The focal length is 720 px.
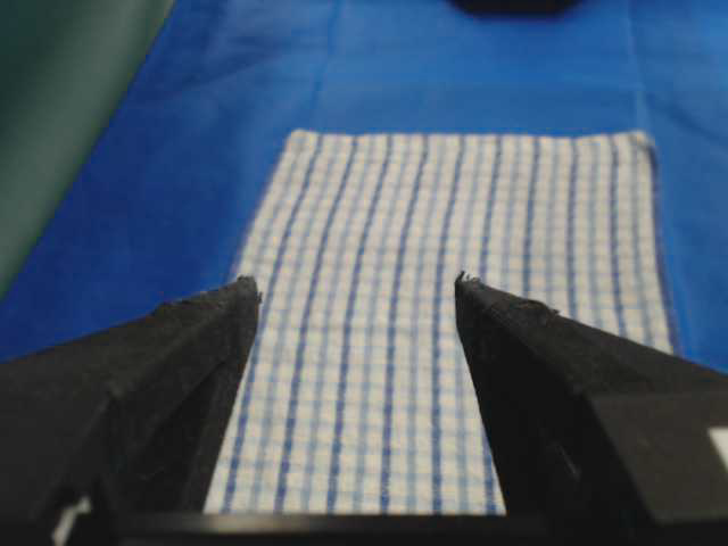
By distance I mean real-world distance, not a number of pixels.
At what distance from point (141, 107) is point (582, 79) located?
14.27 inches

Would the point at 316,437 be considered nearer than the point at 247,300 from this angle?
No

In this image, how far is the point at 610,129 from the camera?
1.775 ft

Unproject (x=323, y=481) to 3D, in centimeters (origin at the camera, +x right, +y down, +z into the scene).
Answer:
(-1.4, 11.0, 37.2)

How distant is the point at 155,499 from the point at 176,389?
0.080 feet

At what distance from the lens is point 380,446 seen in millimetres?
385

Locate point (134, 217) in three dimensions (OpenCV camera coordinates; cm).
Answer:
(-15.5, -3.6, 51.8)

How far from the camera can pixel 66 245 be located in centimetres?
50.4

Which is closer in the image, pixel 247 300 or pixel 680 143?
pixel 247 300

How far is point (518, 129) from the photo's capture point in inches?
21.67

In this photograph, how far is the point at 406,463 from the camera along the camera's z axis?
377 mm

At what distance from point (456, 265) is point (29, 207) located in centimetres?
30.1

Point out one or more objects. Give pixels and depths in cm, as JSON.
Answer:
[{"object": "towel", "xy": [393, 330], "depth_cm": 43.7}]

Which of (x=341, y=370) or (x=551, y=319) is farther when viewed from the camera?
(x=341, y=370)

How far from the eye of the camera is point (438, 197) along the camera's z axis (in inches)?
20.12

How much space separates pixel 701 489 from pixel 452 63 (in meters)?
0.560

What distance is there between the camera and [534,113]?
1.836 ft

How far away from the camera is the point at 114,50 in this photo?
1.974 feet
